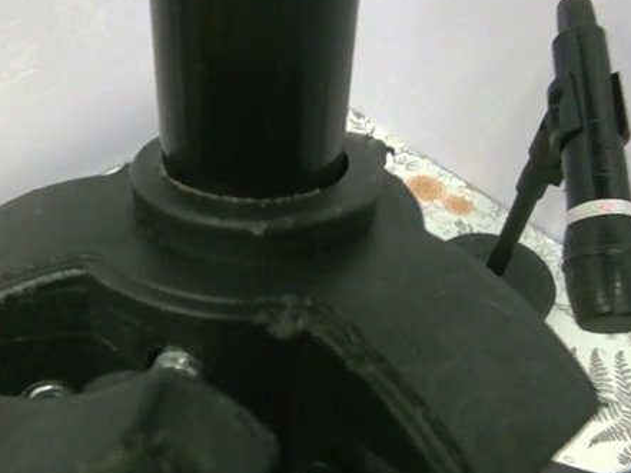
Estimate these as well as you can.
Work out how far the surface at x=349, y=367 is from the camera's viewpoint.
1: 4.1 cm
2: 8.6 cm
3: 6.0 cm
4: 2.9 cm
3

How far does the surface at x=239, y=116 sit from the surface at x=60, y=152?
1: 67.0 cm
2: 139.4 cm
1

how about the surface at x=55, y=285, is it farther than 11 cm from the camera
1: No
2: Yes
1

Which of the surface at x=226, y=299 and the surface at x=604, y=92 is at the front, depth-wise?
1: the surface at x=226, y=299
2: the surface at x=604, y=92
1

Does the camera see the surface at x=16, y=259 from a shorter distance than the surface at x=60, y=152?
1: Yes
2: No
1

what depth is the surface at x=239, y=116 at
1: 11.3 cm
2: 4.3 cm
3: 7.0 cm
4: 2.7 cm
3

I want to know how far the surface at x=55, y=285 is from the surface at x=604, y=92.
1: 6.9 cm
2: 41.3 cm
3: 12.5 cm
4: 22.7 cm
2

